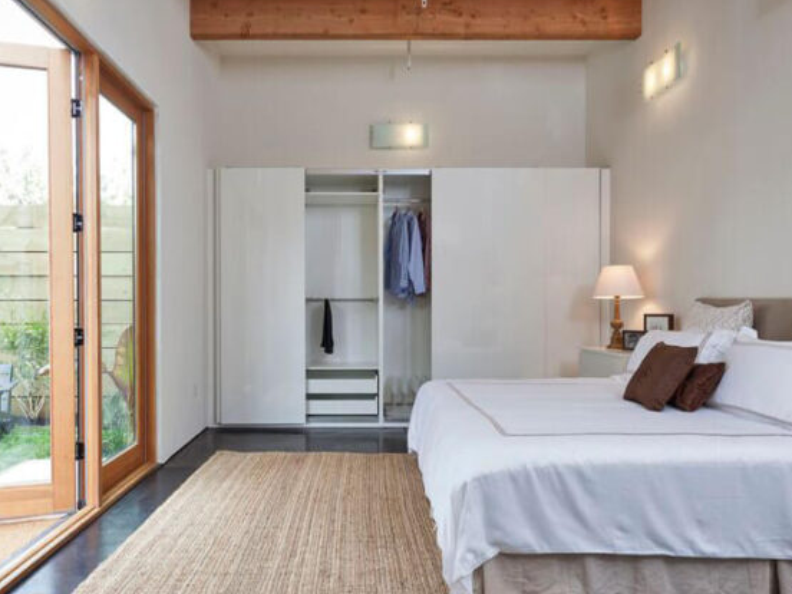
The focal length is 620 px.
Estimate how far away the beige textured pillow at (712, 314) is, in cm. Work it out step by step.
Edges: (681, 316), (754, 316)
Actual size ≈ 39.5 cm
Size in the image = 754 − 681 = 73 px
Distance from the camera = focal length × actual size / size in the image = 620 × 39.5 / 73 = 335.5 cm
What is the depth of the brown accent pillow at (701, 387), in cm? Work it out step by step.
Edges: (716, 362), (684, 411)
Actual size ≈ 25.9 cm
Size in the image = √((716 − 684)² + (411 − 362)²) = 59 px
Distance from the camera = focal length × actual size / size in the image = 620 × 25.9 / 59 = 272.2 cm
